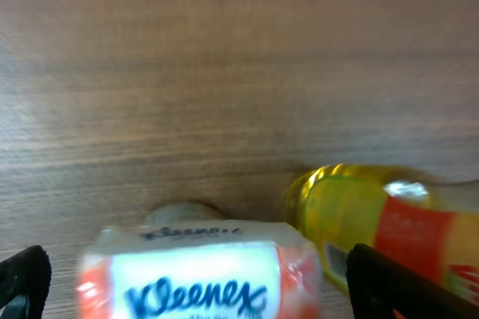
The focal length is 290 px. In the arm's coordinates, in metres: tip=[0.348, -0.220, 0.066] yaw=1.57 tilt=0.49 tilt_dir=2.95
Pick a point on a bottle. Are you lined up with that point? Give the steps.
Bottle: at (356, 204)
Spot straight below the gripper: (186, 221)
Gap right in the picture ≈ 0.065 m
Gap up in the picture ≈ 0.017 m
Picture right, in the arm's axes = (cos(yaw), sin(yaw)) = (cos(1.57), sin(1.57)) = (0.001, 1.000)
Picture up, in the arm's axes = (-sin(yaw), cos(yaw)) = (-1.000, 0.001)
Move = gap right · picture right + gap up · picture up = 0.065 · (0.001, 1.000) + 0.017 · (-1.000, 0.001) = (-0.017, 0.065) m
New position = tip + move = (0.348, -0.220) + (-0.017, 0.065) = (0.331, -0.155) m
Length of the move = √((-0.017)² + 0.065²) = 0.067 m
Lined up (within 0.02 m)? 0.067 ≥ 0.02, so no
